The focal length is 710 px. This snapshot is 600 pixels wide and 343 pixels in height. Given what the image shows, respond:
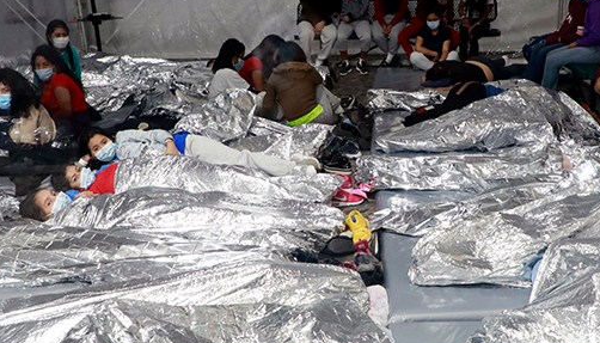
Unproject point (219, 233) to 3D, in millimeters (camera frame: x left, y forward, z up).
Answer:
(292, 2635, -228)

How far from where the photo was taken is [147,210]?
275 centimetres

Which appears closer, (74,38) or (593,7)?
(593,7)

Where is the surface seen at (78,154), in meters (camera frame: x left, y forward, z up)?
(1.19, 3.99, 0.09)

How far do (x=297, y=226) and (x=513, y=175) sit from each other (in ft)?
3.42

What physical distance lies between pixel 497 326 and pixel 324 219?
104 centimetres

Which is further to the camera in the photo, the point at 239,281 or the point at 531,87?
the point at 531,87

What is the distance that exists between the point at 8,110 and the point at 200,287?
239cm

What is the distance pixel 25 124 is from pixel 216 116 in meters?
1.02

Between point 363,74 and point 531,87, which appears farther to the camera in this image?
point 363,74

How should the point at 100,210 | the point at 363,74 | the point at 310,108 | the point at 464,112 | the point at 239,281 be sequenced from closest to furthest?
1. the point at 239,281
2. the point at 100,210
3. the point at 464,112
4. the point at 310,108
5. the point at 363,74

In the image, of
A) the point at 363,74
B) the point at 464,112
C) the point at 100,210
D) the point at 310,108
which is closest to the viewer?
the point at 100,210

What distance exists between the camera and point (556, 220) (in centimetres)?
227

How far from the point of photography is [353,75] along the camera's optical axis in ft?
20.9

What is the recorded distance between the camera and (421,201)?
3.01m

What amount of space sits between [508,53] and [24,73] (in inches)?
173

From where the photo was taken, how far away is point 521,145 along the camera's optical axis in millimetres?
3377

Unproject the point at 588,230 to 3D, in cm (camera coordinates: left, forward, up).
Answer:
(-93, 223, -19)

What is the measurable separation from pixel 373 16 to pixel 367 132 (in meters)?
2.73

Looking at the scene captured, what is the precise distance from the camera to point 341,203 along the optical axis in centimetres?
320

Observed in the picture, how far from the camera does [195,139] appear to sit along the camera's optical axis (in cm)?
357

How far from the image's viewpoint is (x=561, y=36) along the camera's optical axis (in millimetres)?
5220

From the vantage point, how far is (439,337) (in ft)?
6.47
